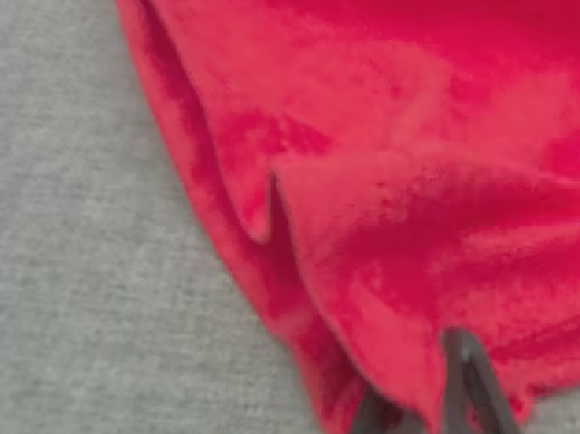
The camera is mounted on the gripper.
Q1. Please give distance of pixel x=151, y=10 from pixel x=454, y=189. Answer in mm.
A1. 72

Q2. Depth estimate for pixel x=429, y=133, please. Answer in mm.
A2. 126

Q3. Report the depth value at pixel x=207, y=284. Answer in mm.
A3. 110

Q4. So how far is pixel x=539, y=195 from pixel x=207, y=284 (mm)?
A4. 56

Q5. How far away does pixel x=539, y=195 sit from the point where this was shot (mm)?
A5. 110

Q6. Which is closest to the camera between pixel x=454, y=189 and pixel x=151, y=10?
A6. pixel x=454, y=189

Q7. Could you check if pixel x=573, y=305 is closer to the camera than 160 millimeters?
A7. Yes

